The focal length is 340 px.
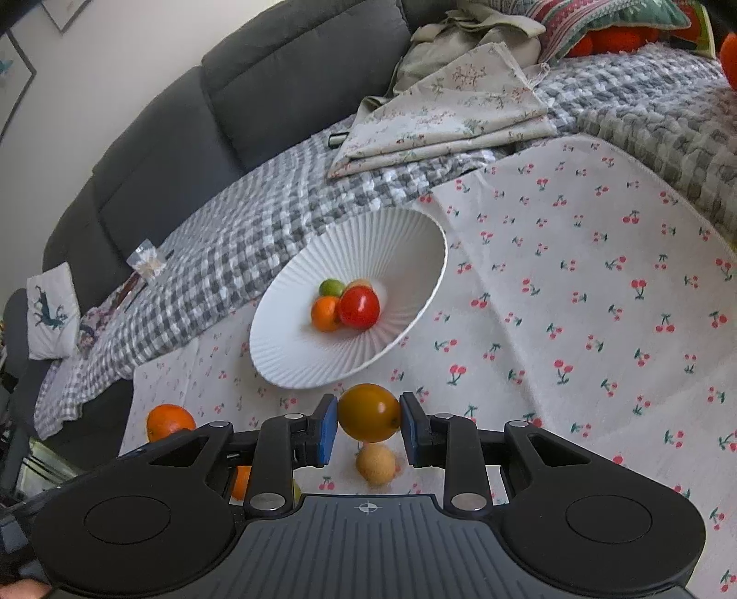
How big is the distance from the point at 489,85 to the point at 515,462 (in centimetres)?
52.2

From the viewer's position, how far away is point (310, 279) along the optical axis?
386 mm

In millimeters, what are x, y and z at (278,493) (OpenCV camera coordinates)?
(-18, 34, 60)

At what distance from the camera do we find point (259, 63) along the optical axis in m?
0.697

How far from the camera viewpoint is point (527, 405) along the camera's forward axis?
20.2 centimetres

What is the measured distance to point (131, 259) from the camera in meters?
0.621

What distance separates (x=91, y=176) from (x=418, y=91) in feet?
4.299

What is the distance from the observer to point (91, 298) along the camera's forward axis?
1.015 meters

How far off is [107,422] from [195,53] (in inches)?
45.25

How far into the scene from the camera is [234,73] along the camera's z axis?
72.5cm

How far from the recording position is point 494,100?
0.385 metres

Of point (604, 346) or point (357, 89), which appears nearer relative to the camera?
point (604, 346)

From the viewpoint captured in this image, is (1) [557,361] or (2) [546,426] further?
(1) [557,361]

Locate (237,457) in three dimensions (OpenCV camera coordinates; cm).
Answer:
(-3.6, 3.8, 8.4)

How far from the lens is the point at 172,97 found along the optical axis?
2.503 feet

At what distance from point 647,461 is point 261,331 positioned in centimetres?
35.0

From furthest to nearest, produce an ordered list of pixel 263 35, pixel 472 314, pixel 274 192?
pixel 263 35, pixel 274 192, pixel 472 314
